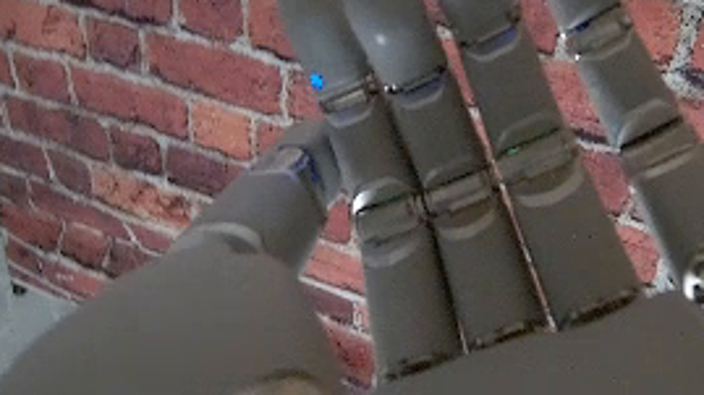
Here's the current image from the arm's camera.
pixel (121, 116) depth (from camera) ... 0.82 m
pixel (226, 158) depth (from camera) ... 0.76 m
pixel (336, 236) depth (from camera) ... 0.73 m
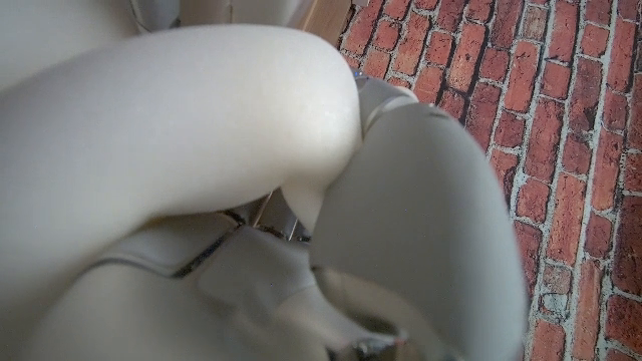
pixel (582, 316) depth (from camera) ... 0.43 m
pixel (562, 43) depth (from camera) ... 0.55 m
pixel (535, 57) depth (from camera) ... 0.55 m
